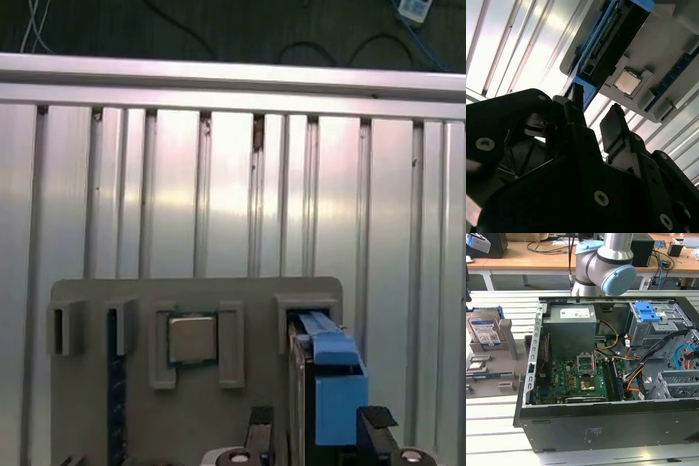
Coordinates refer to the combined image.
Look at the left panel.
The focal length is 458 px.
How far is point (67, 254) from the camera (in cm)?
33.1
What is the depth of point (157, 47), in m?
1.186
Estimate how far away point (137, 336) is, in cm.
31.9
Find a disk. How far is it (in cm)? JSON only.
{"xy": [327, 375], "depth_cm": 17.6}
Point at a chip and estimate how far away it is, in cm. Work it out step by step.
Location: (189, 338)
Edge pixels: (191, 316), (193, 363)
Apparent span = √((193 − 191)² + (363 − 316)²) = 47 px
True span ≈ 3.2 cm
Distance from the camera = focal length × true span ÷ apparent span = 458 × 3.2 ÷ 47 = 31.2 cm
